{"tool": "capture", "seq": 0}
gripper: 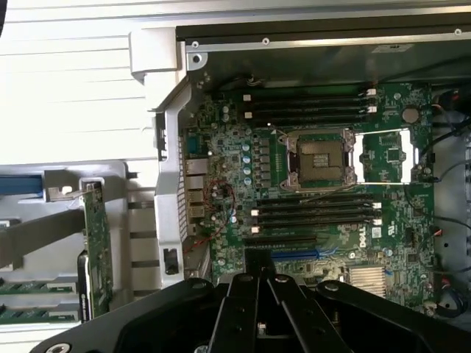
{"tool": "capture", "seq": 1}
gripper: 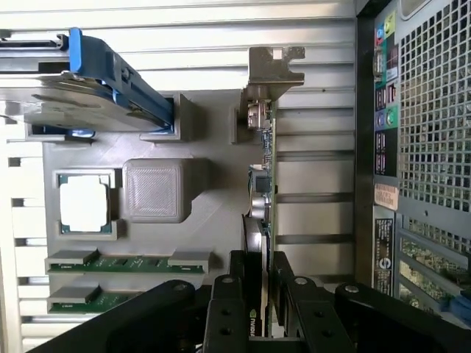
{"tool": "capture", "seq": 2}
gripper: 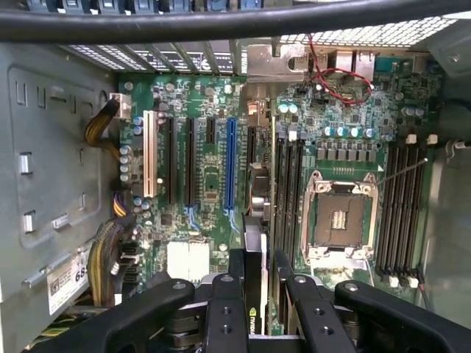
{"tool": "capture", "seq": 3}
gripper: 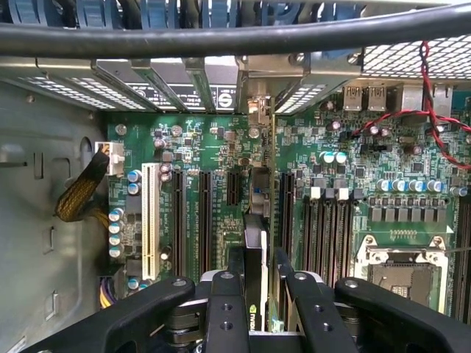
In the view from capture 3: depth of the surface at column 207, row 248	221 millimeters
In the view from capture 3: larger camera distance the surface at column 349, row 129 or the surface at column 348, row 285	the surface at column 349, row 129
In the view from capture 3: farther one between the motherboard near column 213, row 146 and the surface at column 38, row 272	the motherboard near column 213, row 146
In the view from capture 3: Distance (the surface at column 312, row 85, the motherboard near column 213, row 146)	109 millimeters
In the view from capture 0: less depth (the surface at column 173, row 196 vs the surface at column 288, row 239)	the surface at column 173, row 196
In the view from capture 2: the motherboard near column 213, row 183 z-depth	302 millimeters
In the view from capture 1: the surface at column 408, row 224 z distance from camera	237 millimeters
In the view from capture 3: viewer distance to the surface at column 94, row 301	214 millimeters
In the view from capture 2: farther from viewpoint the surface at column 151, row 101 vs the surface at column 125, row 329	the surface at column 151, row 101
